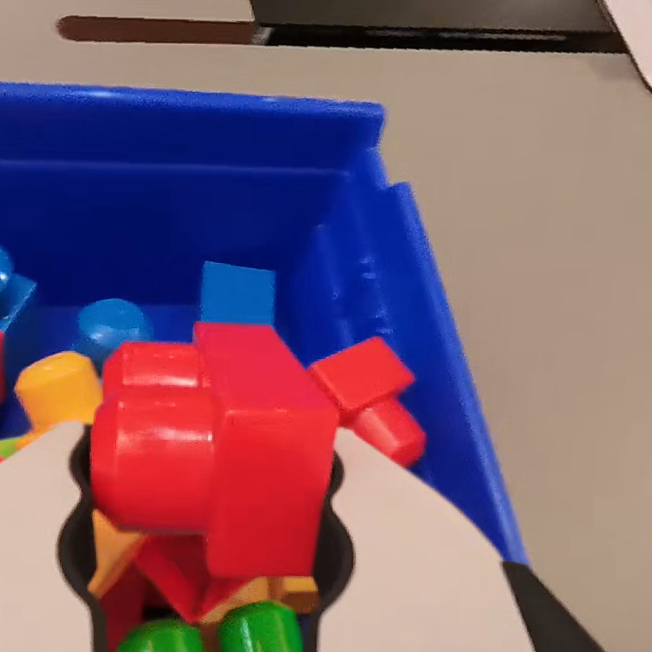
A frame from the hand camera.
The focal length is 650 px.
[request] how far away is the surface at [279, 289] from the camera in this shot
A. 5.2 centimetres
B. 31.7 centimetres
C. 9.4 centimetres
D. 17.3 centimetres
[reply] B
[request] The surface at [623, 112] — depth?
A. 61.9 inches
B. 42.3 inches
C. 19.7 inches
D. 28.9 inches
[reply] C
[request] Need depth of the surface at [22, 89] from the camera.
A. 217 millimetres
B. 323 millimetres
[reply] A
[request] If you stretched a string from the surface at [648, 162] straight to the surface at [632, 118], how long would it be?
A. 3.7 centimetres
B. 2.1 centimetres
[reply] A
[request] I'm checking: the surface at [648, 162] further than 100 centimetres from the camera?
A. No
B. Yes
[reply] A
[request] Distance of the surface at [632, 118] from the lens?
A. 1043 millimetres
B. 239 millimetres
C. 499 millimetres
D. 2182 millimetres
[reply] C
